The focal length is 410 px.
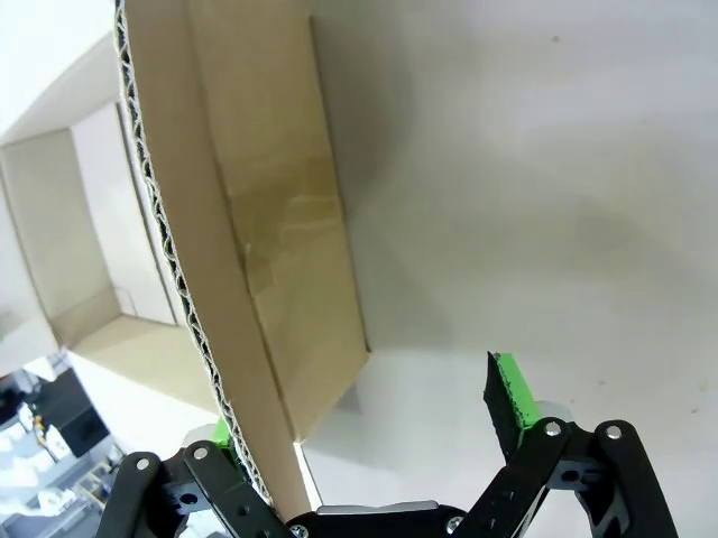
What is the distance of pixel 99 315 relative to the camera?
0.427 meters

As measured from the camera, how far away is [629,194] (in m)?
0.177

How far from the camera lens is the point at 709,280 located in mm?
168

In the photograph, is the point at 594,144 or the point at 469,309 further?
the point at 469,309

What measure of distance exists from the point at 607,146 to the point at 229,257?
187 millimetres

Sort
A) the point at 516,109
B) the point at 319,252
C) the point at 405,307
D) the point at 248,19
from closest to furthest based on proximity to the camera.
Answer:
the point at 248,19
the point at 516,109
the point at 319,252
the point at 405,307

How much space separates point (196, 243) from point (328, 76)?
0.491ft

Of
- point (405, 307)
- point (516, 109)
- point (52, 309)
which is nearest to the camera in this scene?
point (516, 109)

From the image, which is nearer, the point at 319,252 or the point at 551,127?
the point at 551,127

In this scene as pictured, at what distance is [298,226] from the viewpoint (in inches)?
8.01

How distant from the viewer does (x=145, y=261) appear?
0.388 m

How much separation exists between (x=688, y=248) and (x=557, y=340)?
0.098m

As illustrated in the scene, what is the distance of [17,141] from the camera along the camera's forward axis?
0.310m

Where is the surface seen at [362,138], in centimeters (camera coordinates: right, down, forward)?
(0.2, -8.3, 23.5)

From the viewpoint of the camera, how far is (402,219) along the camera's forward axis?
0.246 m

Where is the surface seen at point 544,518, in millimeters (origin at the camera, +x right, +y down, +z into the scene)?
(161, 210, 287)

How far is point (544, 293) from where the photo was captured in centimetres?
22.1

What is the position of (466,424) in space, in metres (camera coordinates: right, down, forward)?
(0.080, 0.110, 0.286)

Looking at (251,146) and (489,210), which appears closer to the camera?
(251,146)

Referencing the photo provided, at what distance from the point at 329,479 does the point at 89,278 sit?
362 millimetres

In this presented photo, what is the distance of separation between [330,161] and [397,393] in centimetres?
17.8

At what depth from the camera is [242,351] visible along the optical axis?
15.5 cm

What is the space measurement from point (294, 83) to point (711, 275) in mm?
254
